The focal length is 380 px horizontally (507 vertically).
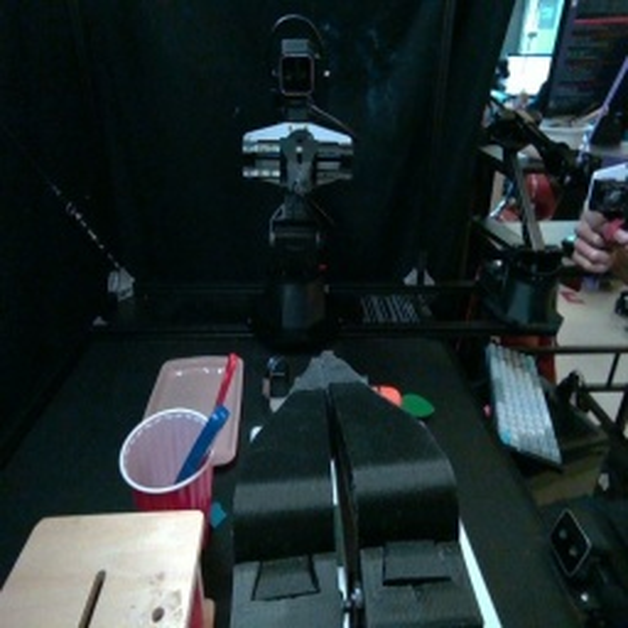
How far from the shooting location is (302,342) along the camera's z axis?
0.736m

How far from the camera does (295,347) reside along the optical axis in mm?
737
